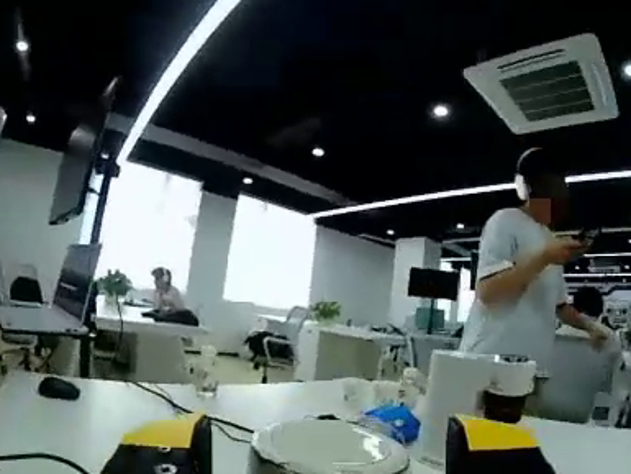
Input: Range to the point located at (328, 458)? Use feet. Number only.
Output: 0.3
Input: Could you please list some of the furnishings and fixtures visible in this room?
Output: There are desks, office chairs, monitors, potted plants, ceiling lights and a ceiling air vent.
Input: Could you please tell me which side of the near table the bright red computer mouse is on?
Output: The mouse is black, on the left.
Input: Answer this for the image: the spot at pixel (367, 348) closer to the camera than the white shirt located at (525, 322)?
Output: Nope.
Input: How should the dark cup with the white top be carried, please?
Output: Upright, with a gentle grip.
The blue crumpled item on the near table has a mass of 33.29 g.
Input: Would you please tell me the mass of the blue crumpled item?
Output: The blue crumpled item has a mass of 33.29 g.
